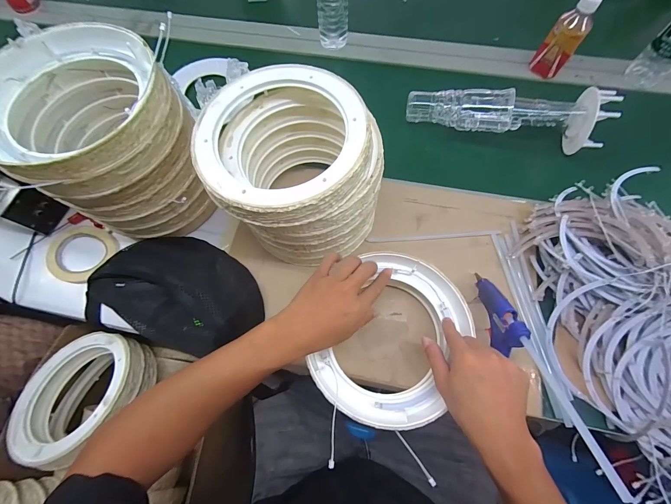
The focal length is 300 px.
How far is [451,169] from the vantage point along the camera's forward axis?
83.6 centimetres

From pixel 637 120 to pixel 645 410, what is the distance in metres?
0.524

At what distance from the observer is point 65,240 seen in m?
0.509

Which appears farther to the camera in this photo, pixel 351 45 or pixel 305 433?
pixel 351 45

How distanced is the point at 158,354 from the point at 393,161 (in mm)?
814

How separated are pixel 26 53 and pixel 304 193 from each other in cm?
39.9

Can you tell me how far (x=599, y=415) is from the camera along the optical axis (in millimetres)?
392

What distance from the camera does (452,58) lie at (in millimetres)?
670

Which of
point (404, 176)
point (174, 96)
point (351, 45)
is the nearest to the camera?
point (174, 96)

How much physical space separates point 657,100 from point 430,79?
1.483ft

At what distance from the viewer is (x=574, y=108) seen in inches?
20.10

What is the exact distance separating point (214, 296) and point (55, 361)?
16.13 inches

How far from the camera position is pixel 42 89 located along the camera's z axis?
15.12 inches

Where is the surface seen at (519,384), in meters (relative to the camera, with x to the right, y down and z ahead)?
(0.189, 0.136, 0.304)

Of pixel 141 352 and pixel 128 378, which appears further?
pixel 141 352

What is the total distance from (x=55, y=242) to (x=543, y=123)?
2.839ft

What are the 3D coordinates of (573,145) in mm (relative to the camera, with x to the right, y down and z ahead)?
(421, -189, 523)

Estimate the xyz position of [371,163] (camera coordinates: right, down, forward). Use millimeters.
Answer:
(44, -106, 356)

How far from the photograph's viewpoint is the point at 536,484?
0.274 metres

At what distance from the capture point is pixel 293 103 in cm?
41.5

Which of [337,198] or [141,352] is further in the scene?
[141,352]

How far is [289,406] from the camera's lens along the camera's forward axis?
56.1 cm

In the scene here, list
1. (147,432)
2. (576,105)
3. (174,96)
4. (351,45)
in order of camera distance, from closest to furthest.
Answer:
(147,432) → (174,96) → (576,105) → (351,45)
